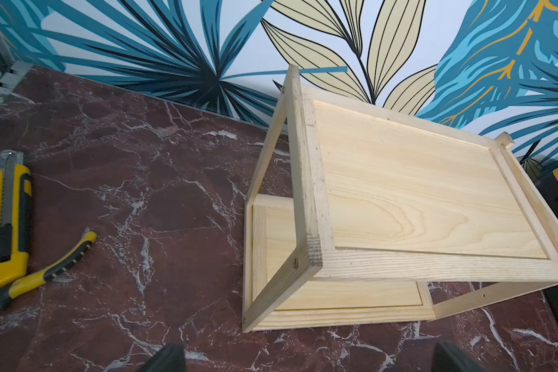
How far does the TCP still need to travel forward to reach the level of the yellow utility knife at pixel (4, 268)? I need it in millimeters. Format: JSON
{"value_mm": 149}
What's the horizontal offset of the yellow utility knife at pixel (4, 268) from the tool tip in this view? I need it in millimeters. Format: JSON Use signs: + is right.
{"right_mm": -305}
